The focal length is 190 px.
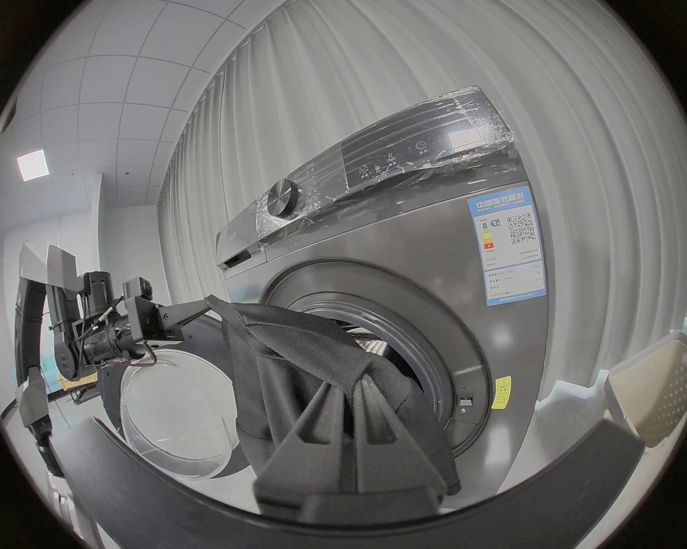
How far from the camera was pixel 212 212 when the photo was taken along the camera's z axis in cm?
120.5

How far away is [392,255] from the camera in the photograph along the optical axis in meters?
0.207

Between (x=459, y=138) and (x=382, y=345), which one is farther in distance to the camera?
(x=382, y=345)

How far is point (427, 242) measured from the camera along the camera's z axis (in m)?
0.185

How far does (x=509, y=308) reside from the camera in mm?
151

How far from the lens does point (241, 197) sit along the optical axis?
38.17 inches

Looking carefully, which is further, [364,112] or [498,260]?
[364,112]

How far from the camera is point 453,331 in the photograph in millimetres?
190

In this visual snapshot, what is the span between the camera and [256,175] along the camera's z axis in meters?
0.874

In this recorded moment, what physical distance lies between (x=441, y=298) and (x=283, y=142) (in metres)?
0.992

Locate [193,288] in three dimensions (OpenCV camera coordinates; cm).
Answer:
(-170.7, 16.1, 174.7)

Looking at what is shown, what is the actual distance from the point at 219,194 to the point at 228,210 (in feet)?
0.714

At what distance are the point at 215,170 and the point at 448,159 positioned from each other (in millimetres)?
1592

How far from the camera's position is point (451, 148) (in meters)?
0.144

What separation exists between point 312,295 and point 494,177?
0.932 feet

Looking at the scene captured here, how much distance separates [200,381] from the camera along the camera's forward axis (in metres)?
0.270

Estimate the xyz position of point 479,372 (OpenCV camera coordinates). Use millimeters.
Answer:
(166, 121, 179)

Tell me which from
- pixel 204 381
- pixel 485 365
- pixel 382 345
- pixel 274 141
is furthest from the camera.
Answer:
pixel 274 141

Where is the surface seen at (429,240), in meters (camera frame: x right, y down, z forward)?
(0.090, -0.036, 0.183)

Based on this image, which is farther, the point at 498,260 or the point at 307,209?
the point at 307,209

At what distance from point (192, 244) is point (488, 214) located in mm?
2221

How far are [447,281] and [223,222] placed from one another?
4.601 feet

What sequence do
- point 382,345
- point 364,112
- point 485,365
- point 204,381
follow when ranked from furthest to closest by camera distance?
point 364,112
point 204,381
point 382,345
point 485,365
